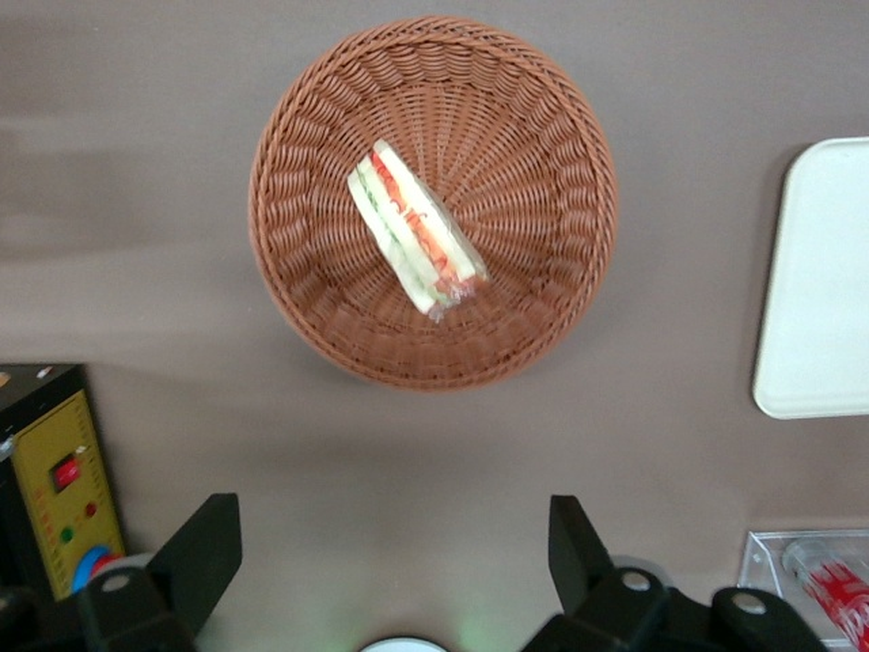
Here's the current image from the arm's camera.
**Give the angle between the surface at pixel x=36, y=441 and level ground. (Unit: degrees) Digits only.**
89

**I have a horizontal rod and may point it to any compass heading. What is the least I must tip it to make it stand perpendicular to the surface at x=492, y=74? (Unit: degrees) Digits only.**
23

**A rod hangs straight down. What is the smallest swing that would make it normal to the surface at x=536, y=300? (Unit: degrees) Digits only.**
54

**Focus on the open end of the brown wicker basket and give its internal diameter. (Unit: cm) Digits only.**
27.4

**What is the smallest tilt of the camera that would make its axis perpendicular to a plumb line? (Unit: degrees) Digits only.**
72

